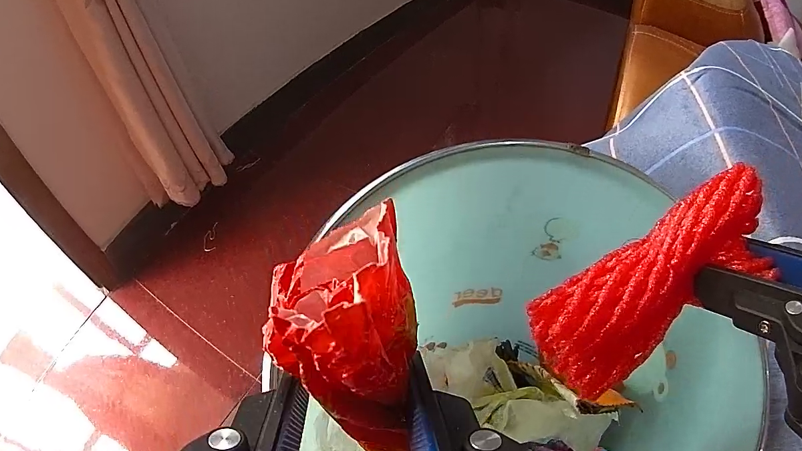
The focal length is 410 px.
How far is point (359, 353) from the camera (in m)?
0.084
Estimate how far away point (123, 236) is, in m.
0.919
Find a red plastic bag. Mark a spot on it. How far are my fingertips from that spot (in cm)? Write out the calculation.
Where the fingertips would meet: at (352, 368), depth ≈ 13.1 cm
Red plastic bag: at (339, 327), depth ≈ 8.3 cm
Forward = object depth − fingertip depth = 8.3 − 13.1 = -4.8 cm
Right of the fingertips ≈ -0.3 cm
Down from the fingertips ≈ -2.1 cm
Total distance = √(forward² + right² + down²) = √((-4.8)² + (-0.3)² + (-2.1)²) = 5.2 cm
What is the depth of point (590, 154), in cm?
18.5
